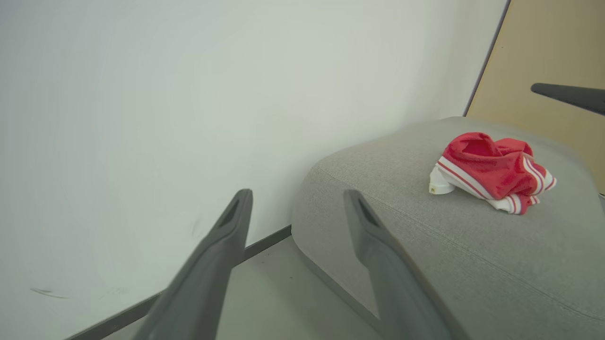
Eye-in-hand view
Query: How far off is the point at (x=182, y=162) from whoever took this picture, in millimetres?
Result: 427 millimetres
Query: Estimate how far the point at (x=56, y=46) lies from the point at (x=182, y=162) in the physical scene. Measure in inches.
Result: 9.1 inches
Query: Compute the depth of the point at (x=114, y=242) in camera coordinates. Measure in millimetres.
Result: 400 millimetres
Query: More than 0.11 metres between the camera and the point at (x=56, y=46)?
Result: yes
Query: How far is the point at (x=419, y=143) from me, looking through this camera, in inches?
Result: 23.3 inches
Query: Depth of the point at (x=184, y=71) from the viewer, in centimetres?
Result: 36.6 centimetres
